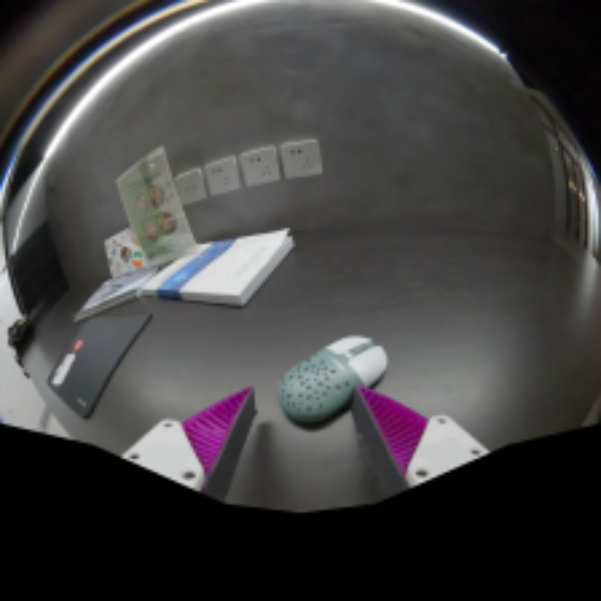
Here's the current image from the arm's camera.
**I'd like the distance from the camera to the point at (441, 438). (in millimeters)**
74 millimeters

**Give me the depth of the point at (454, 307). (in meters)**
0.266 meters

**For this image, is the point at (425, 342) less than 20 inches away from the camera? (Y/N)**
Y

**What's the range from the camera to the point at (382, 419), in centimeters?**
11.2 centimeters

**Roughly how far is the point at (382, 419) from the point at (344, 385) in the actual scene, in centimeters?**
6.6 centimeters

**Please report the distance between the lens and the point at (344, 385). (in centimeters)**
17.6 centimeters

